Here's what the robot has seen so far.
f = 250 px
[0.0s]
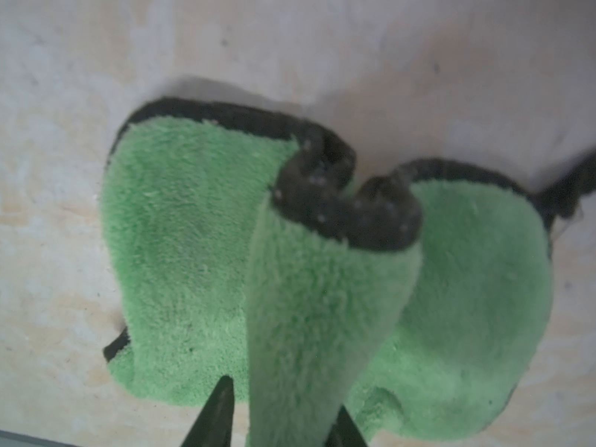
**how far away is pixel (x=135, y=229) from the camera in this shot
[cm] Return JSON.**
{"estimate_cm": 8.2}

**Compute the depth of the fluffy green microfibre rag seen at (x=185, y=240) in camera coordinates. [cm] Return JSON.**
{"estimate_cm": 8.4}

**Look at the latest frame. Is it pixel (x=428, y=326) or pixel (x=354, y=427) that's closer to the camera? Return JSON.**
{"estimate": "pixel (x=354, y=427)"}

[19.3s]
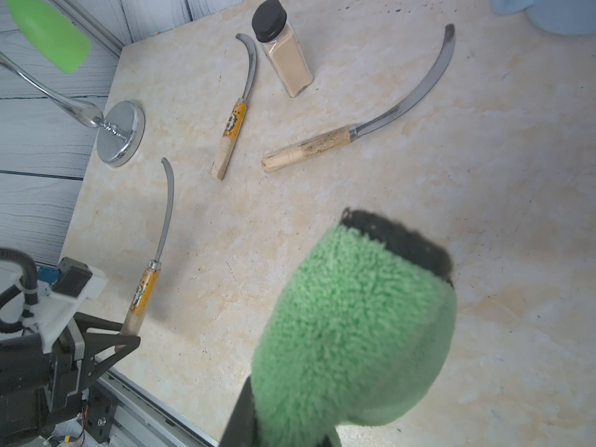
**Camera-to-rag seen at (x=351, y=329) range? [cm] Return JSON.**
{"estimate_cm": 5.9}

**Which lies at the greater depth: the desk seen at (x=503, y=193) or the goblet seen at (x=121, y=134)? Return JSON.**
{"estimate": "goblet"}

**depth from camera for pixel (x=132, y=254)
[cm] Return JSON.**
{"estimate_cm": 46.8}

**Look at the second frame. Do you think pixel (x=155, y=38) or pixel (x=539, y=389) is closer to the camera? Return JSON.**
{"estimate": "pixel (x=539, y=389)"}

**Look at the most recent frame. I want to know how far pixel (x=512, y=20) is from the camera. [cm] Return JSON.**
{"estimate_cm": 30.4}

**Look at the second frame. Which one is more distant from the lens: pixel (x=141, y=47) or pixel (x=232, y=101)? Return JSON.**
{"estimate": "pixel (x=141, y=47)"}

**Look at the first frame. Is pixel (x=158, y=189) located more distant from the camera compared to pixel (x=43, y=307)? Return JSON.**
{"estimate": false}

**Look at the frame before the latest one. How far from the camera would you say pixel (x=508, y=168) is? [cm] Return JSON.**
{"estimate_cm": 10.6}

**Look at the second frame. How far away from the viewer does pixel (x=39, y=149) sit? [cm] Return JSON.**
{"estimate_cm": 53.9}

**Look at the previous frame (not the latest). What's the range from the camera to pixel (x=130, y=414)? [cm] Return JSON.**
{"estimate_cm": 16.1}

